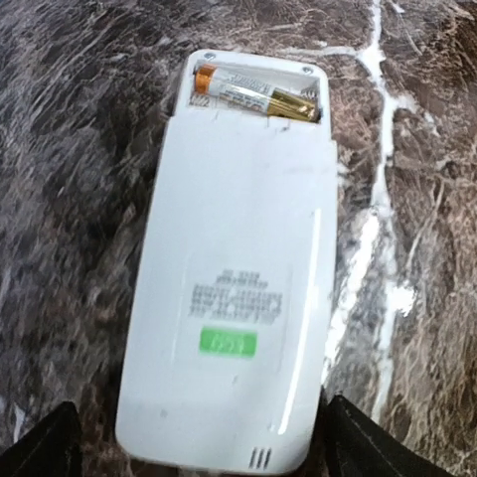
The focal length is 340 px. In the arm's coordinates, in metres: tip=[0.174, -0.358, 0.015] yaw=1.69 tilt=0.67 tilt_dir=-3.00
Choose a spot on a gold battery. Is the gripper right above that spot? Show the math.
Gold battery: pixel (246, 91)
Spot straight below the gripper: (203, 420)
Gap right in the image ≈ 0.016 m
Gap up in the image ≈ 0.104 m
Image right, in the arm's axes = (cos(yaw), sin(yaw)) = (cos(1.69), sin(1.69)) = (-0.119, 0.993)
Image up, in the arm's axes = (-sin(yaw), cos(yaw)) = (-0.993, -0.119)
Move = gap right * image right + gap up * image up = 0.016 * (-0.119, 0.993) + 0.104 * (-0.993, -0.119) = (-0.105, 0.004) m
New position = tip + move = (0.174, -0.358) + (-0.105, 0.004) = (0.069, -0.354) m
Length of the move = sqrt((-0.105)^2 + 0.004^2) = 0.105 m
Lined up (within 0.02 m)? 0.105 >= 0.02, so no
